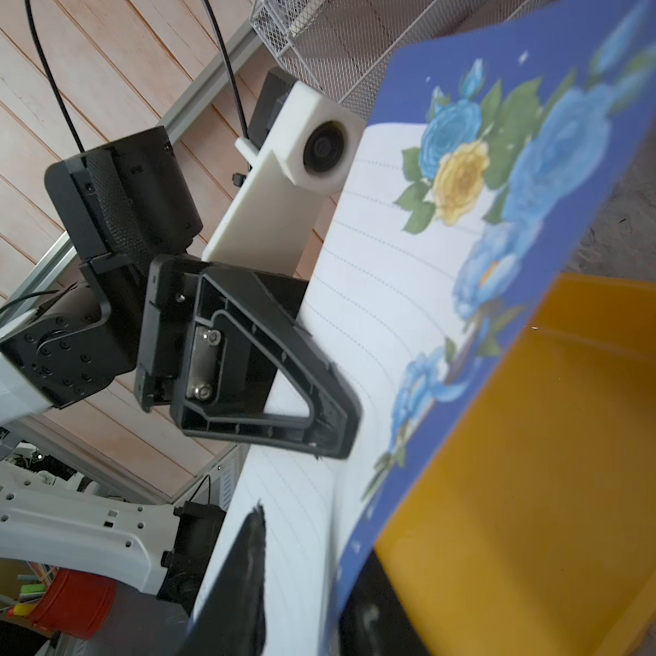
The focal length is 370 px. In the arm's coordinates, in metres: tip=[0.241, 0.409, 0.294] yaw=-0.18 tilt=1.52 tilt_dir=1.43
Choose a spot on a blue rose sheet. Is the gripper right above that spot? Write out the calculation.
Blue rose sheet: at (511, 119)
Where the gripper would land: below the image
Error right in the image ≈ 0.087 m
Error up in the image ≈ 0.021 m
Image right, in the arm's axes = (cos(yaw), sin(yaw)) = (cos(-0.18), sin(-0.18)) = (0.984, -0.179)
Image up, in the arm's axes = (-sin(yaw), cos(yaw)) = (0.179, 0.984)
Move = error right · image right + error up · image up = 0.087 · (0.984, -0.179) + 0.021 · (0.179, 0.984) = (0.089, 0.005) m
Goal = tip + move = (0.241, 0.409) + (0.089, 0.005) = (0.330, 0.414) m
Length of the move = √(0.089² + 0.005²) = 0.089 m
Lined up (within 0.02 m)? 0.089 ≥ 0.02, so no
